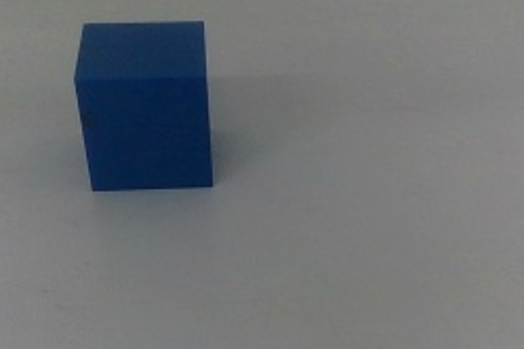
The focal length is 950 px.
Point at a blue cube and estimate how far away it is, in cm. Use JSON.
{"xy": [139, 59], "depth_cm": 37.8}
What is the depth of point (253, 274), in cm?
35.1
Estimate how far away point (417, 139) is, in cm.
42.7
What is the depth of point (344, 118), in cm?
44.4
